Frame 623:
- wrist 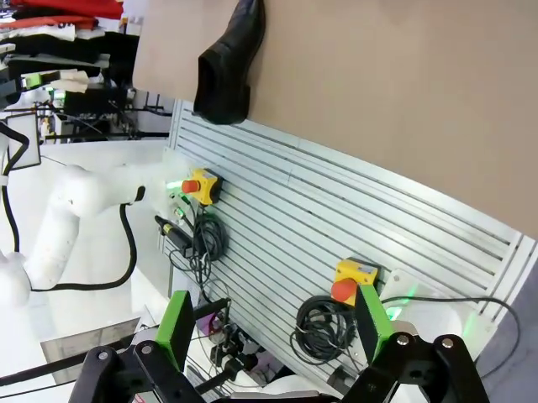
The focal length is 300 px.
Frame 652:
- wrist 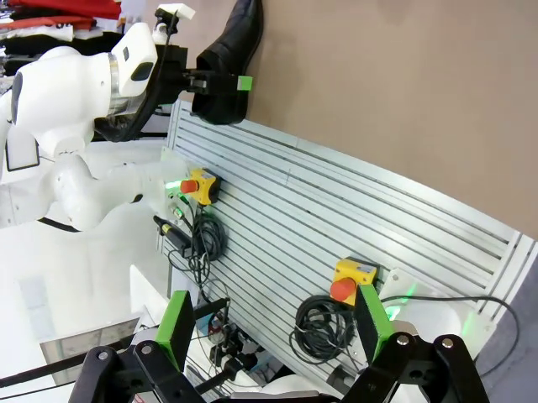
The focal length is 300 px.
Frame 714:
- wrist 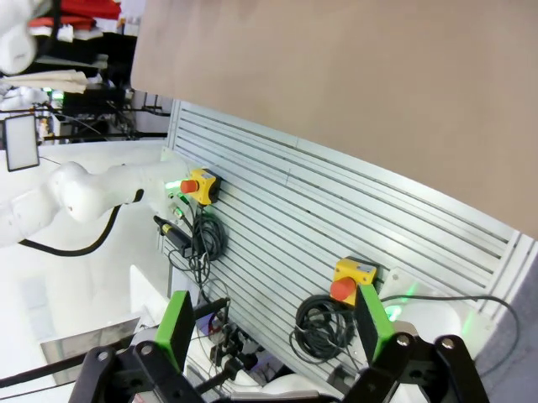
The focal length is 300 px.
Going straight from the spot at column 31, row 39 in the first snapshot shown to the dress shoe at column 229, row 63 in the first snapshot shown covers 61.4 inches.
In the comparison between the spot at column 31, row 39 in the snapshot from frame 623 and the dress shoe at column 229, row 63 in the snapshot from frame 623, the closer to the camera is the dress shoe at column 229, row 63 in the snapshot from frame 623.
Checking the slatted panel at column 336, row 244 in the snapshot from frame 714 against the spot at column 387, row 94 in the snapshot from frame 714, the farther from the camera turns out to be the slatted panel at column 336, row 244 in the snapshot from frame 714.
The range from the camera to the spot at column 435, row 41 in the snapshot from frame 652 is 12.6 inches.
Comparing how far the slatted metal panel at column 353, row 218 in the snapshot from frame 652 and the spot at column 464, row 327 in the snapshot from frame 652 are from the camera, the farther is the slatted metal panel at column 353, row 218 in the snapshot from frame 652.
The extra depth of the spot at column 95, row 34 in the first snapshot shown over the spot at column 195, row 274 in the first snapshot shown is 20.1 inches.
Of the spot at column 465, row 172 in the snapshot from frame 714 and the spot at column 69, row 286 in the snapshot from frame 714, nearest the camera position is the spot at column 465, row 172 in the snapshot from frame 714.
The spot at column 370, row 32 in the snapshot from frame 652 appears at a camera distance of 14.8 inches.
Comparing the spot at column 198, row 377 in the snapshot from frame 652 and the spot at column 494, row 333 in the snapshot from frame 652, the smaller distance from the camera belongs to the spot at column 494, row 333 in the snapshot from frame 652.
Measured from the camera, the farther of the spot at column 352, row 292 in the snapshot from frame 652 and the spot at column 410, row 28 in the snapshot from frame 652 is the spot at column 352, row 292 in the snapshot from frame 652.
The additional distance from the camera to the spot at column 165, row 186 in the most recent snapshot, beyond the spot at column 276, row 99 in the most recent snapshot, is 13.8 inches.
